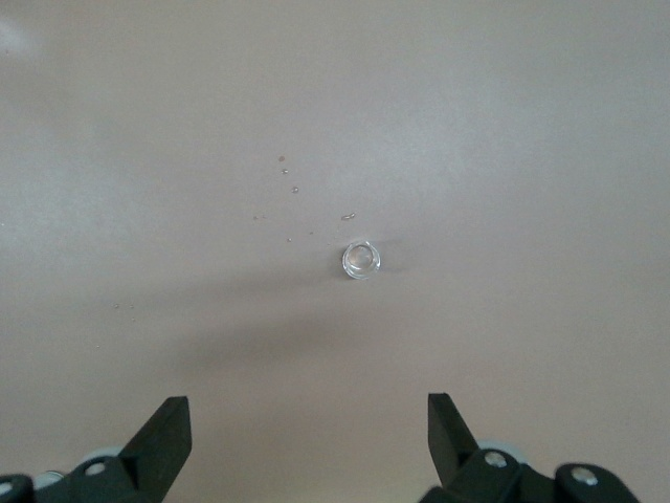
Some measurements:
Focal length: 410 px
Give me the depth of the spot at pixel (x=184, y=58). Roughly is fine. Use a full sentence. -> The z-distance from the camera to the spot at pixel (x=184, y=58) is 0.59 m.
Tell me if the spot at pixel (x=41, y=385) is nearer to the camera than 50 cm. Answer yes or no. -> no
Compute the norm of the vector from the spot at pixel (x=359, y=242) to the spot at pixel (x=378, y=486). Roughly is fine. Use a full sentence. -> Measured in 3D, the distance from the spot at pixel (x=359, y=242) to the spot at pixel (x=378, y=486) is 0.40 m.
